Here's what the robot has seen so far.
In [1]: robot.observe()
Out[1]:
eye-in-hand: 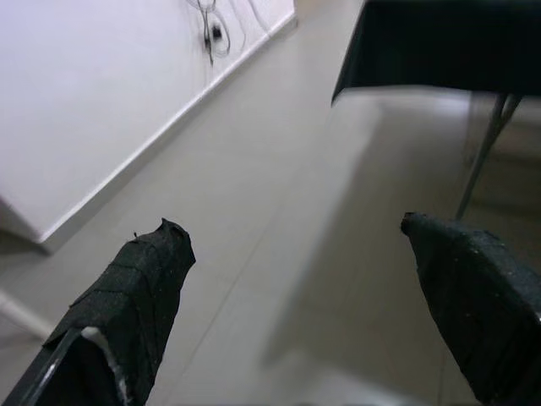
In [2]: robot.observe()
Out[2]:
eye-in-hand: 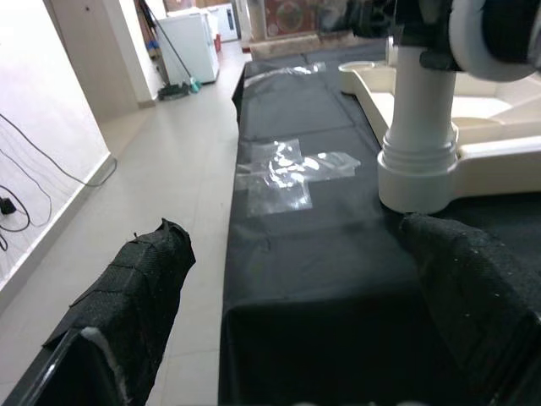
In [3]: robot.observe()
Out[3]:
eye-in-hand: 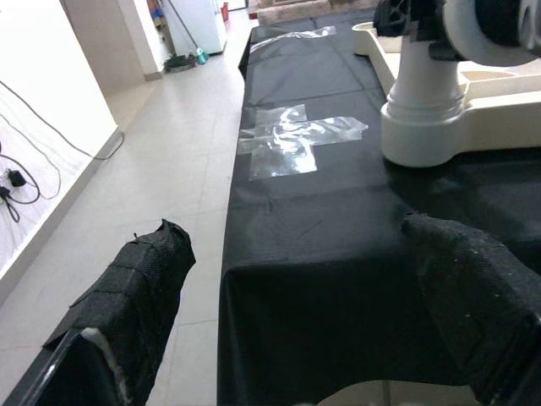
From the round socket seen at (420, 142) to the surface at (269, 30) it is 68 cm.
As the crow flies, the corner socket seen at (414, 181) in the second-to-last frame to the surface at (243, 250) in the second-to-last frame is 13 cm.
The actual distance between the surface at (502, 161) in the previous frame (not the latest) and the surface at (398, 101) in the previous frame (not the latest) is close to 9 cm.
